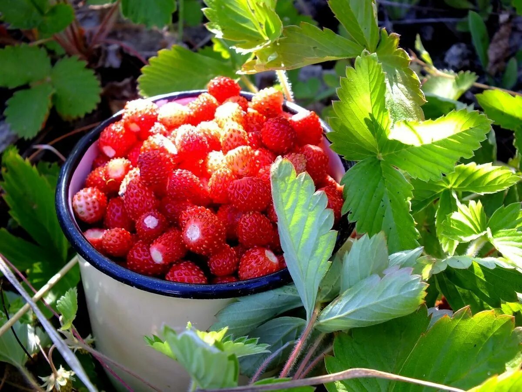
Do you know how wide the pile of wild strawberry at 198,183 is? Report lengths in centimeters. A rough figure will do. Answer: 7 cm, roughly.
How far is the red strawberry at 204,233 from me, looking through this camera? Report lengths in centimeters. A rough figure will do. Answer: Its depth is about 22 cm.
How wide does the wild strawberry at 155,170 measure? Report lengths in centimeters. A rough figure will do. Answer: Maybe 1 cm.
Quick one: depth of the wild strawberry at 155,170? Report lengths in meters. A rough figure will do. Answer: Looks like 0.23 m.
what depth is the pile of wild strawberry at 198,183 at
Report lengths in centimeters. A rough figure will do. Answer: The depth is 23 cm.
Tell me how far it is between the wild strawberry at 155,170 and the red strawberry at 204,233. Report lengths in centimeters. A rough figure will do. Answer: About 3 cm, straight-line.
